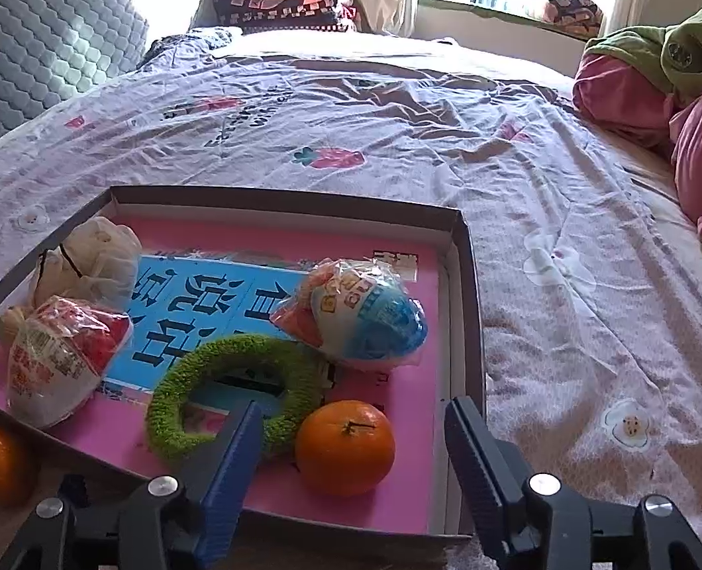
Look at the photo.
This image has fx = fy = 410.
Measured from the camera, pixel (534,0) is two thousand one hundred forty millimetres away.
The z-distance from the camera to pixel (428,518) is one hundred thirty-five millimetres.
The nearer to the camera, of pixel (560,320) and pixel (553,435), is pixel (553,435).
The camera is separated from pixel (81,566) by fifty-two millimetres.
